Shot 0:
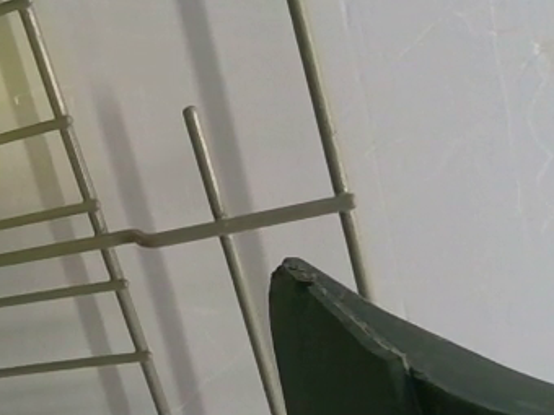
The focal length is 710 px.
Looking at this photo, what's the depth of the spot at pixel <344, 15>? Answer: 8 inches
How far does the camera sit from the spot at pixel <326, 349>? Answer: 4 inches
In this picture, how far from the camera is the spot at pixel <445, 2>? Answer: 8 inches
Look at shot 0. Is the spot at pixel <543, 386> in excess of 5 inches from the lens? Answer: no
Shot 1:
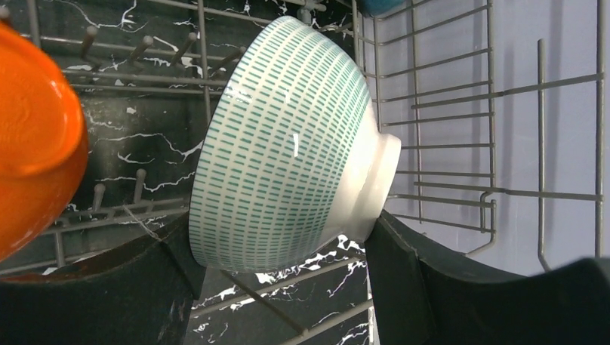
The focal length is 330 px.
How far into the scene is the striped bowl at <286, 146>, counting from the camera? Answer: 4 inches
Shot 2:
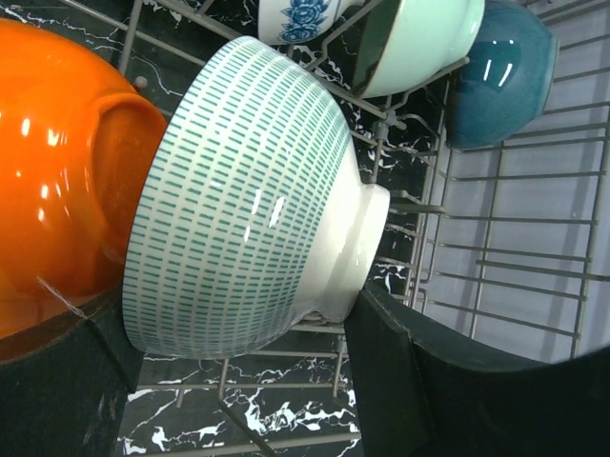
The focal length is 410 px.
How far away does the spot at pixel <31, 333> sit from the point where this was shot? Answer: 3 inches
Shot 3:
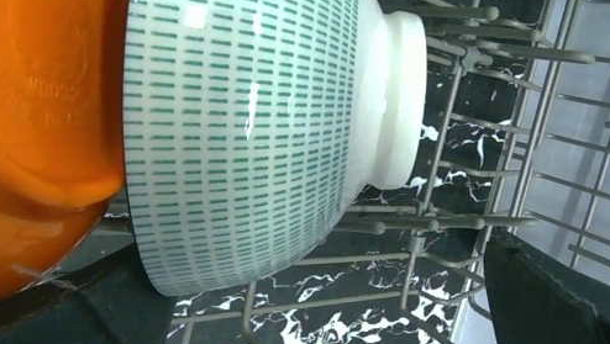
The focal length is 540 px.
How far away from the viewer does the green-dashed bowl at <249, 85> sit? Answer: 4 inches
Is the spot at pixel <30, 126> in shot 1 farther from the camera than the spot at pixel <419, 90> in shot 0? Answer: no
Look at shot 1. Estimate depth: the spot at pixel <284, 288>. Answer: 14 inches
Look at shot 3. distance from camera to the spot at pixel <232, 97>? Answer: 4 inches
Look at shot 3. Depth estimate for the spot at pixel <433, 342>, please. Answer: 16 inches
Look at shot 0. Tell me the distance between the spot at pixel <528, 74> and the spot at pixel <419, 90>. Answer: 1 inch
